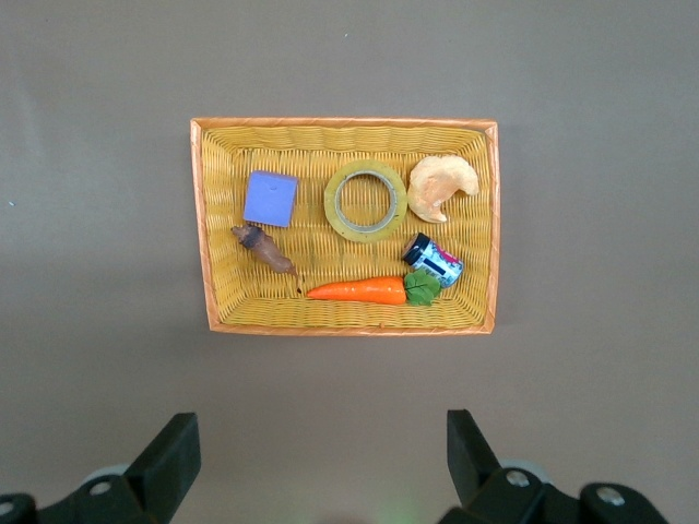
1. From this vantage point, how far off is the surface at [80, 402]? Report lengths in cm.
65.9 centimeters
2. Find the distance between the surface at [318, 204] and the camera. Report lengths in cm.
61.2 centimeters
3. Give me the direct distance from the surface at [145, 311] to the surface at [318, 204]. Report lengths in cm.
30.9 centimeters
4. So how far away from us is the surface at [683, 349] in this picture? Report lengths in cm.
64.8 centimeters
